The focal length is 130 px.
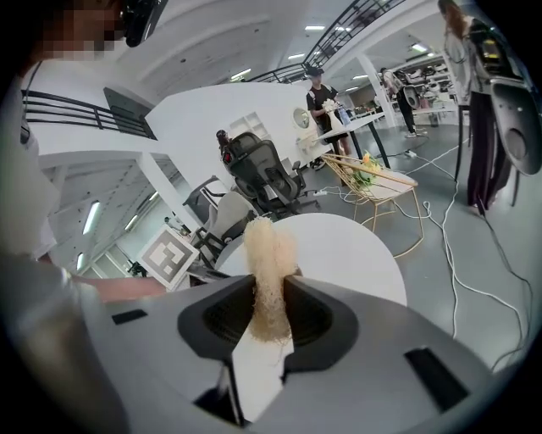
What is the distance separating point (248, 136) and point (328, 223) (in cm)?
99.1

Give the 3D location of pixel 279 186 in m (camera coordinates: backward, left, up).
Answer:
(-1.237, -0.068, 0.269)

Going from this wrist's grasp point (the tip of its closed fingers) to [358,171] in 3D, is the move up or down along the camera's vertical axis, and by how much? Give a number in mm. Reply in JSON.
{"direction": "up", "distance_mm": 286}

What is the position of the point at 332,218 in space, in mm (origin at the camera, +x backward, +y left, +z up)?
(-318, -159, -13)

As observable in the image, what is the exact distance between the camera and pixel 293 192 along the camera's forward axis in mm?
1233

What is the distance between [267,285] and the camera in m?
0.098

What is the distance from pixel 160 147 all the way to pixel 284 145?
10.055 feet

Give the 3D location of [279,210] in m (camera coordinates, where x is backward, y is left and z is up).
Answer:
(-1.369, -0.074, 0.029)

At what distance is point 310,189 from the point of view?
213.9cm

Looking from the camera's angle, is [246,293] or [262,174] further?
[262,174]

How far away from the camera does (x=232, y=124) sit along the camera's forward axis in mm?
2502

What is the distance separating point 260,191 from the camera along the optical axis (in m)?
1.305

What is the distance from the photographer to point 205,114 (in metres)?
2.298

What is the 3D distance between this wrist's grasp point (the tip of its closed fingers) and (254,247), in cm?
2.5

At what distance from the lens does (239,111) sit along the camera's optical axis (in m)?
2.426

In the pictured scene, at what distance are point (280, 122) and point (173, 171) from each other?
12.556ft

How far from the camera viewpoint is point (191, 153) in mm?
2564

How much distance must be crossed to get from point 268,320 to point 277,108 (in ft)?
11.895

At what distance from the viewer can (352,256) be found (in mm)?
212

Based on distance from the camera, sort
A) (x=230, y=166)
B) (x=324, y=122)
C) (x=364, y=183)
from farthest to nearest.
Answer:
(x=324, y=122)
(x=230, y=166)
(x=364, y=183)

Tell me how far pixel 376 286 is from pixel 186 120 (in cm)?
377.0

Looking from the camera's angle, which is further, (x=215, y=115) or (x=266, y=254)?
(x=215, y=115)

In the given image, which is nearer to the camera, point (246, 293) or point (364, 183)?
point (246, 293)

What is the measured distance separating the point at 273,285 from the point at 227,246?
109.9cm

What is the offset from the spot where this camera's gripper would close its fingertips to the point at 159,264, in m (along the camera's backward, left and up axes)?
(-0.017, 0.136, -0.012)

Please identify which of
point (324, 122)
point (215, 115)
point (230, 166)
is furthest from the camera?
point (215, 115)

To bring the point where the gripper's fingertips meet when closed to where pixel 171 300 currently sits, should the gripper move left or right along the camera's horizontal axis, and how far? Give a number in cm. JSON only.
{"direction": "left", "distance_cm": 4.9}
